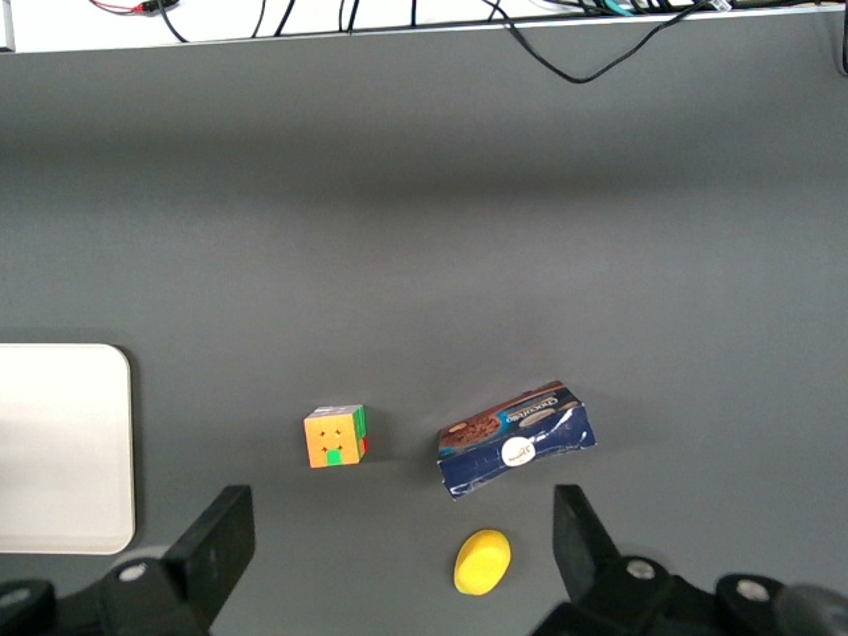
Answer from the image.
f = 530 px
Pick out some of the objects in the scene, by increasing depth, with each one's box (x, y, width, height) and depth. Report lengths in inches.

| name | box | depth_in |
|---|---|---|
| blue cookie box | [437, 404, 159, 96] | 20.8 |
| Rubik's cube | [305, 405, 63, 63] | 22.4 |
| yellow lemon | [454, 530, 57, 65] | 23.8 |

